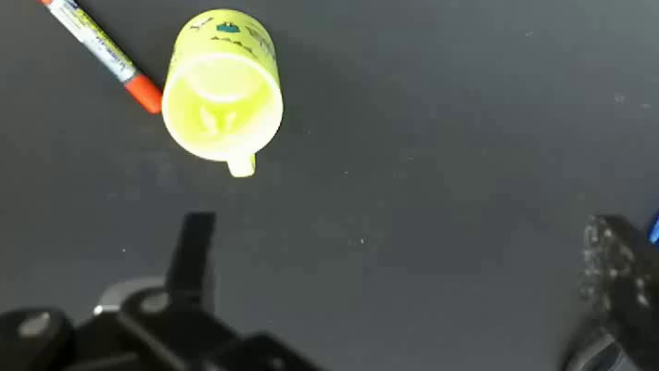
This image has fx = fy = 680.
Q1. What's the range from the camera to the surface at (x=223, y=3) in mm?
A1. Approx. 537 millimeters.

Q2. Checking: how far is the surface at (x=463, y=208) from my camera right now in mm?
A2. Approx. 679 millimeters.

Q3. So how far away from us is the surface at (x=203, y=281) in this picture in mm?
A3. Approx. 127 millimeters.

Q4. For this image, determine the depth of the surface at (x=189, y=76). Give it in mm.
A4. Approx. 540 millimeters.

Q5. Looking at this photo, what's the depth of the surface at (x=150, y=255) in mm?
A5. Approx. 670 millimeters.

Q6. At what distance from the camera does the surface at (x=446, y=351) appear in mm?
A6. Approx. 793 millimeters.

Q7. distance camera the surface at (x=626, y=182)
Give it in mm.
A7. Approx. 681 millimeters.

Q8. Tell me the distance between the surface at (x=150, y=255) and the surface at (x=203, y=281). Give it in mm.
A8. Approx. 567 millimeters.

